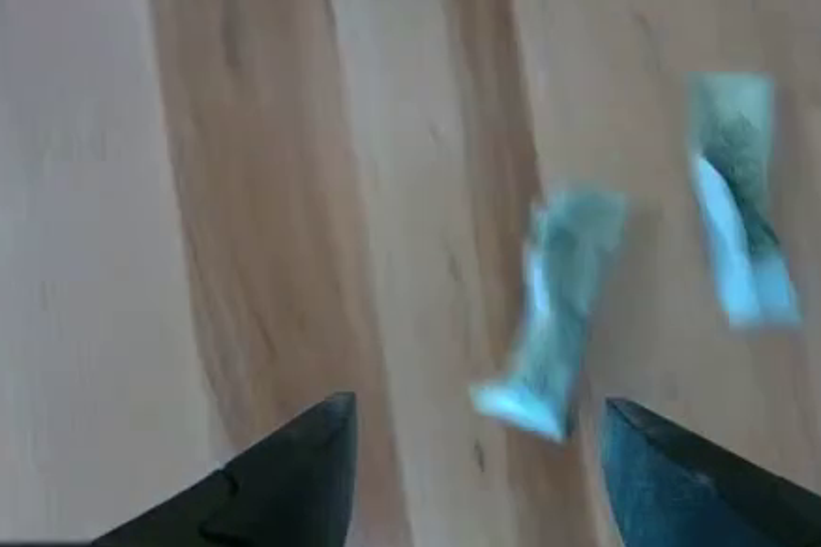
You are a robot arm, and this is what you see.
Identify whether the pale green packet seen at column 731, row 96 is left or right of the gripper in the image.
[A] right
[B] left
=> A
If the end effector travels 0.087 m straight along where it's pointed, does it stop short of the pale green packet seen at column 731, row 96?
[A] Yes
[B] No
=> B
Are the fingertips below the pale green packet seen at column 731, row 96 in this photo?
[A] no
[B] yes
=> B
